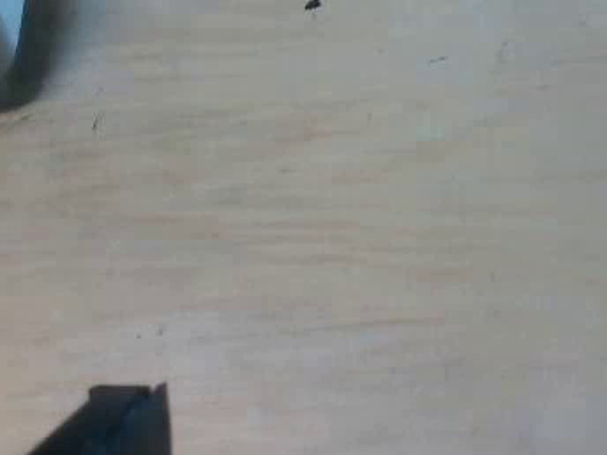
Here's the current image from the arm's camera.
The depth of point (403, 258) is 31.7 centimeters.
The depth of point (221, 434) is 29.9 centimeters.
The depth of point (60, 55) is 38.2 centimeters.
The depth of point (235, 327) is 31.5 centimeters.
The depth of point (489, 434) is 28.4 centimeters.
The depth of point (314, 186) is 33.6 centimeters.
